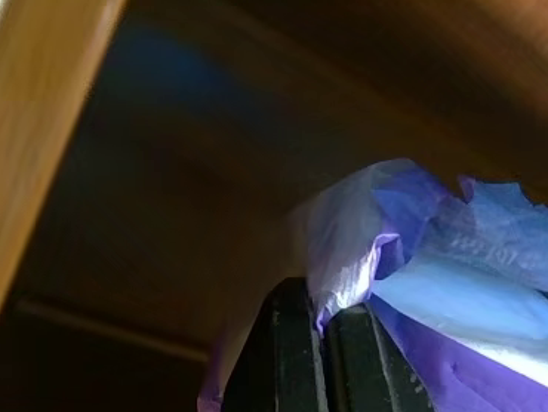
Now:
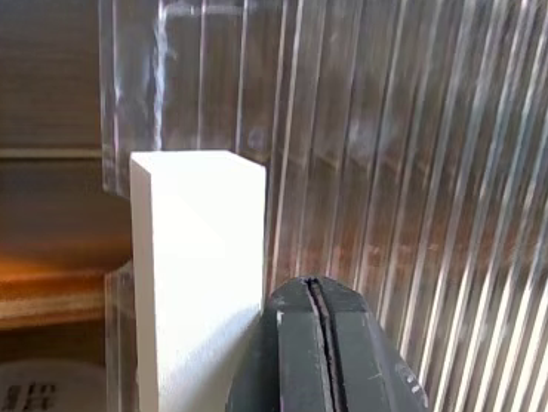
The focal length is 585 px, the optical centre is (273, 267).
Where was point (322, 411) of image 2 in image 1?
on the gripper
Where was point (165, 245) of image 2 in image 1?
out of view
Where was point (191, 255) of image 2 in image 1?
out of view
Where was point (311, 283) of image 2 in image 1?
on the gripper
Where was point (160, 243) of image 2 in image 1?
out of view
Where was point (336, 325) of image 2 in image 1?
on the gripper
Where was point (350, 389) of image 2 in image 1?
on the gripper
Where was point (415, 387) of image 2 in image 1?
on the gripper
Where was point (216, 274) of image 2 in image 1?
out of view
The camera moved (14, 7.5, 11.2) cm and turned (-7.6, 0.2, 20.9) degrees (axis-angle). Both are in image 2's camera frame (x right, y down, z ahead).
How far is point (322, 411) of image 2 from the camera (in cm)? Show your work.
In image 1: it moves with the camera, so can't triangulate
Depth by eye ~ 6.9 cm
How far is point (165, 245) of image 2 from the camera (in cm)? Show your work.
In image 1: out of view, so can't triangulate
Depth by eye ~ 8.8 cm
